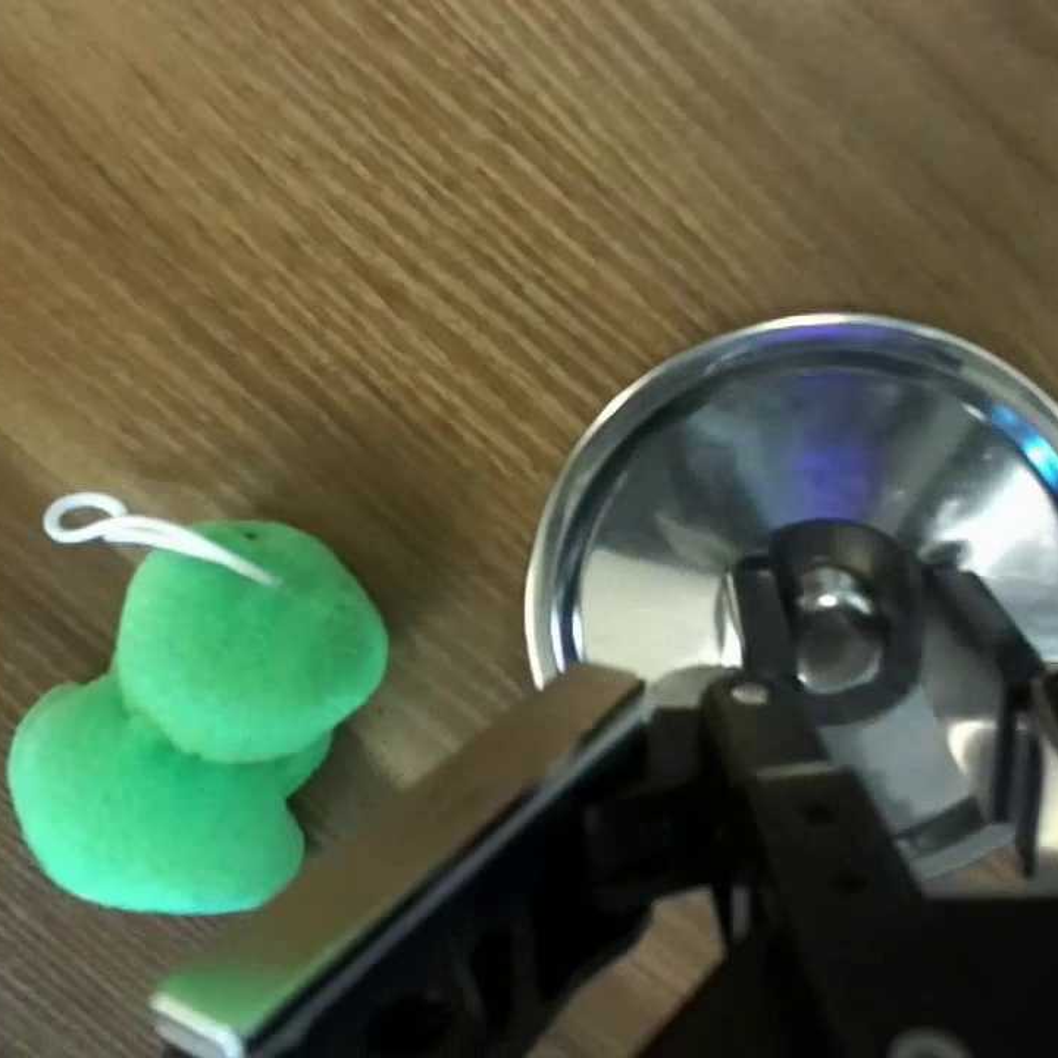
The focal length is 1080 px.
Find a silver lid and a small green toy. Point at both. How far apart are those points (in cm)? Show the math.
Silver lid: pixel (826, 416), depth ≈ 16.4 cm
Small green toy: pixel (166, 751), depth ≈ 16.3 cm
Offset in the image plane ≈ 11.2 cm
Depth offset = 16.4 - 16.3 = 0.1 cm
Distance = √(offset in the image plane² + depth offset²) = √(11.2² + 0.1²) = 11.2 cm
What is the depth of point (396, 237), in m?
0.17
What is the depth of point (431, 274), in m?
0.17
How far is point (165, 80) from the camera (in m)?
0.17
